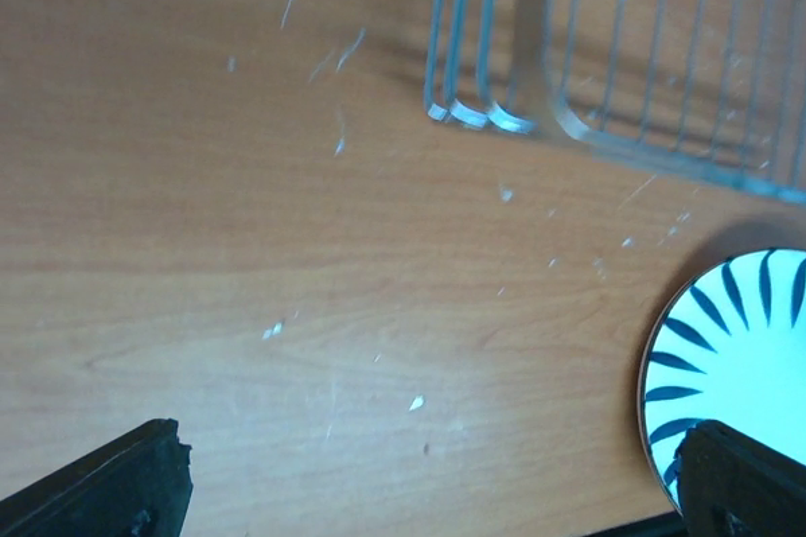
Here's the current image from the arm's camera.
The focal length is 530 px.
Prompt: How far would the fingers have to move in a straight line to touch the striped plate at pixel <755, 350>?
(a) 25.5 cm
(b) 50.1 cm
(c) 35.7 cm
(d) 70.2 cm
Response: (c) 35.7 cm

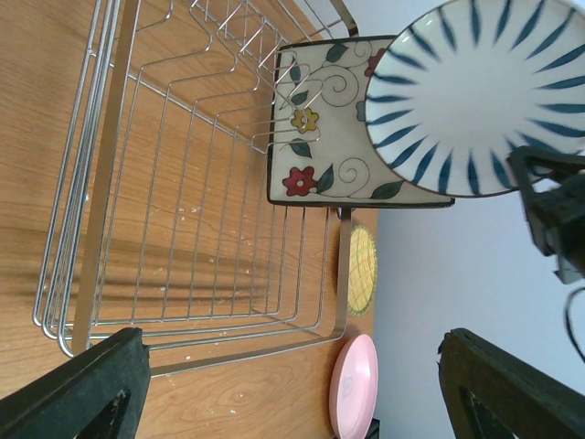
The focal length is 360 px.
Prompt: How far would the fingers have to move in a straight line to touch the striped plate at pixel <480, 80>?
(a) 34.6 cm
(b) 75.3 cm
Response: (a) 34.6 cm

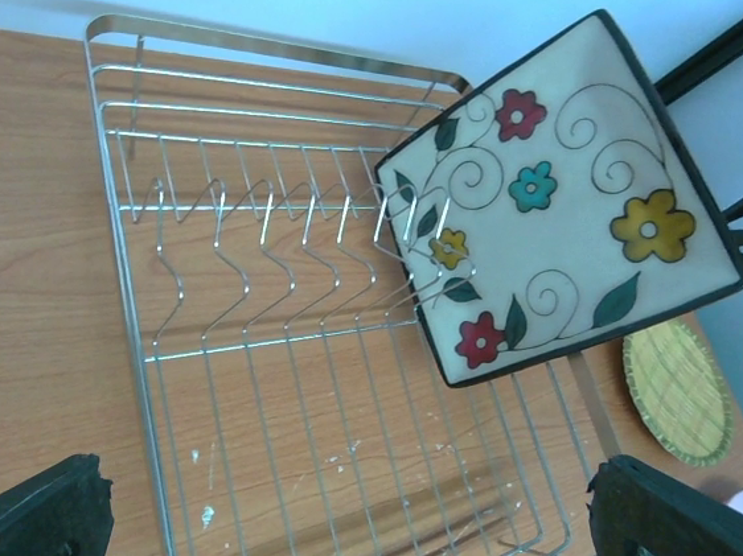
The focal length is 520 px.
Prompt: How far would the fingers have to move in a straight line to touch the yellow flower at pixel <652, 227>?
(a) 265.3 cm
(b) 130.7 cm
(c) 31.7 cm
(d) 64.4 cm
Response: (c) 31.7 cm

